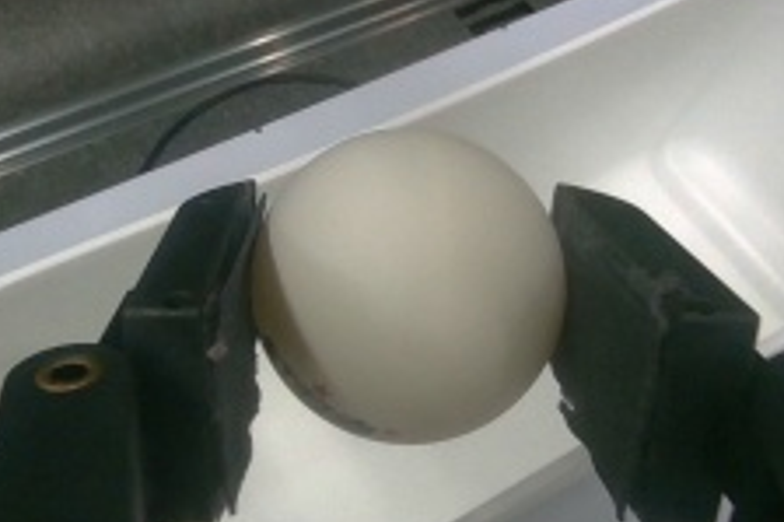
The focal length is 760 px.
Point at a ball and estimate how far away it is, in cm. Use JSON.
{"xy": [407, 275], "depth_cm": 8.9}
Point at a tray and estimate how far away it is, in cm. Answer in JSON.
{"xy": [768, 110], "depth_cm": 26.6}
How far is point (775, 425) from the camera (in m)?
0.068
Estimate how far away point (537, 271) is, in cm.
9.4
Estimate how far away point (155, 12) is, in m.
1.282
